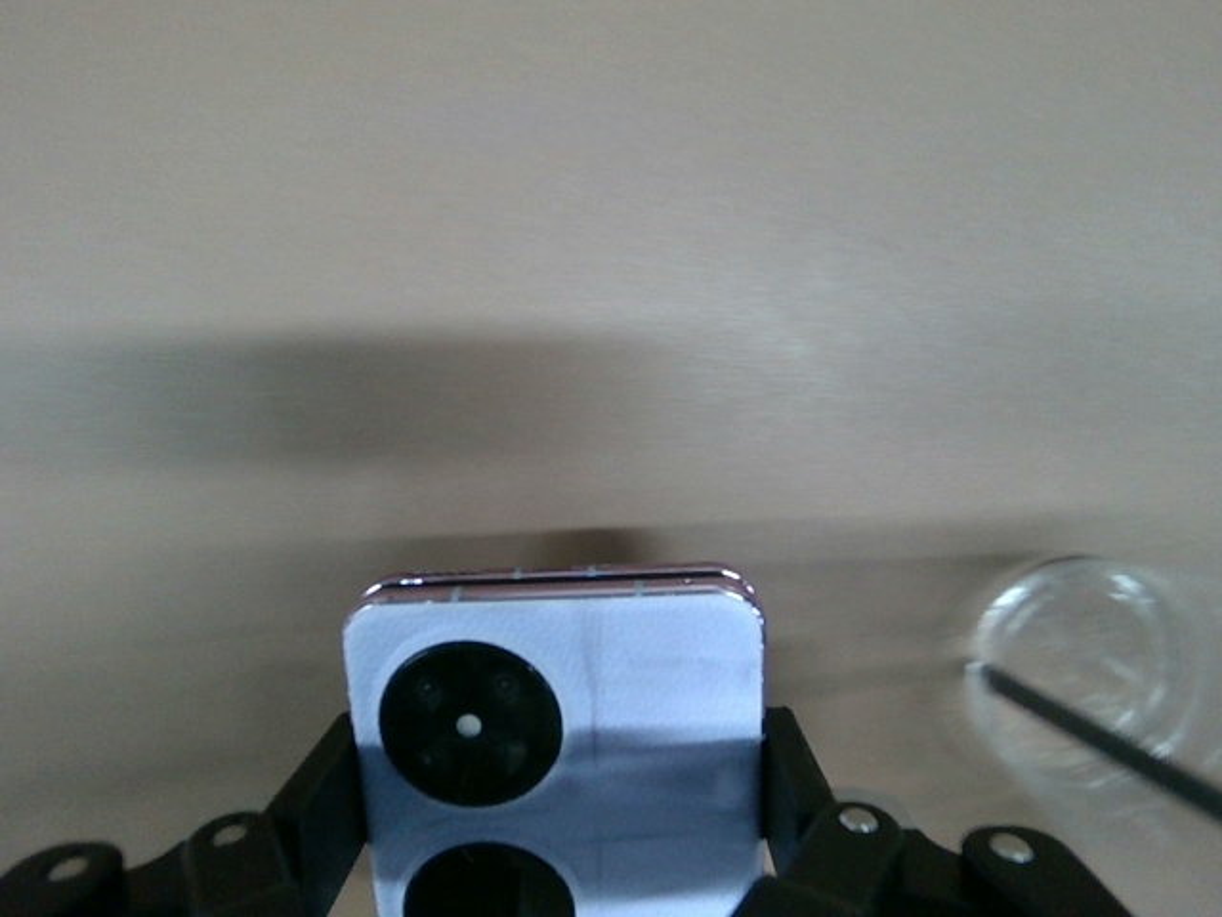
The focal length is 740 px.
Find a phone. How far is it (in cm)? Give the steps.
Pixel: (558, 725)
Edge pixels: (358, 741), (760, 741)
Size in the image = 760 - 358 = 402 px
Actual size ~ 7.1 cm
Depth = focal length * actual size / size in the image = 740 * 7.1 / 402 = 13.1 cm
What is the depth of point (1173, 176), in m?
0.182
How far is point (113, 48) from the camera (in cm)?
16.2
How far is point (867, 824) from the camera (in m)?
0.106
